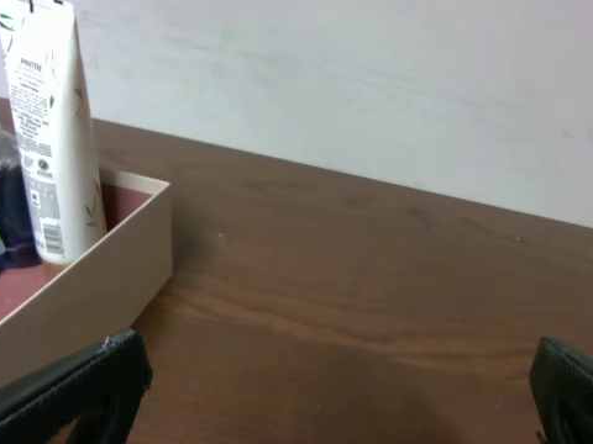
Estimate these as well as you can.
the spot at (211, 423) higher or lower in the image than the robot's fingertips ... lower
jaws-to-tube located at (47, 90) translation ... 176 millimeters to the left; 42 millimeters up; 181 millimeters forward
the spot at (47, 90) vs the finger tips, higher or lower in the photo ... higher
